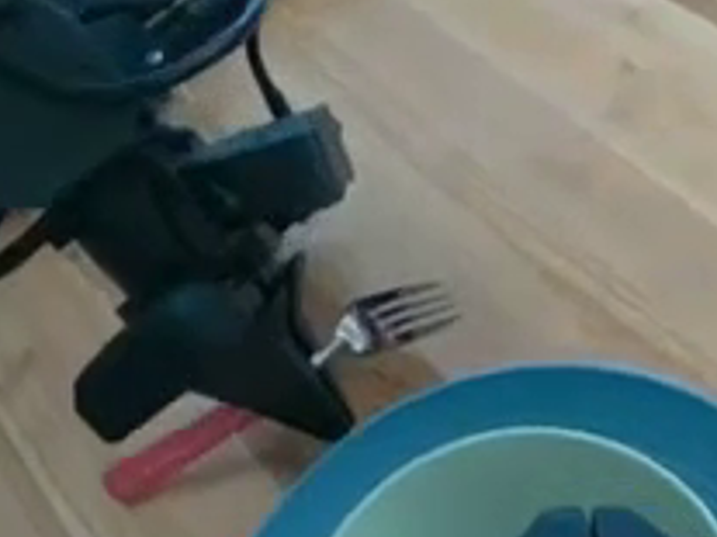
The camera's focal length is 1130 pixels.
3D distance between the fork near (389,313) and pixel (50,102): 195mm
pixel (50,102)/the fork near (389,313) closer to camera: pixel (50,102)
pixel (57,341) z distance from camera: 607mm
far object pixel (122,365) vs pixel (344,337): pixel (344,337)
pixel (344,317) depth: 546mm
direct distance pixel (57,341)–pixel (36,77): 236mm
deeper object, pixel (597,116) vs pixel (36,77): pixel (597,116)
d(pixel (344,317), pixel (122,365)): 159mm
